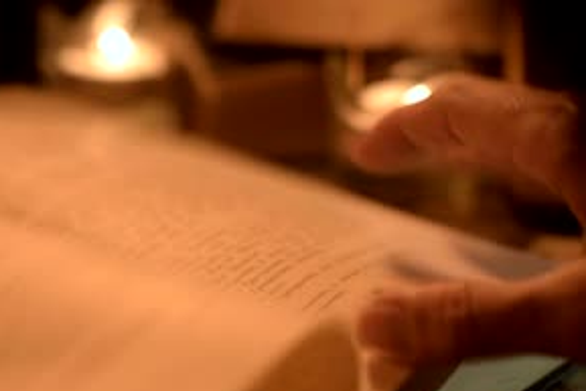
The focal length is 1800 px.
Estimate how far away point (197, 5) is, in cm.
88.7
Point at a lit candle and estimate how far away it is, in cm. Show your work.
Location: (384, 100)
Edge pixels: (347, 118), (424, 84)
Apparent size = √((424 − 347)² + (118 − 84)²) = 84 px
Real size ≈ 3.4 cm
Depth = focal length × real size ÷ apparent size = 1800 × 3.4 ÷ 84 = 72.9 cm
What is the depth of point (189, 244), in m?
0.575
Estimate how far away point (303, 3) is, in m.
0.697
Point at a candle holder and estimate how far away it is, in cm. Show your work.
Location: (380, 86)
Edge pixels: (331, 106), (461, 55)
Apparent size = √((461 − 331)² + (106 − 55)²) = 140 px
Real size ≈ 5.7 cm
Depth = focal length × real size ÷ apparent size = 1800 × 5.7 ÷ 140 = 73.3 cm
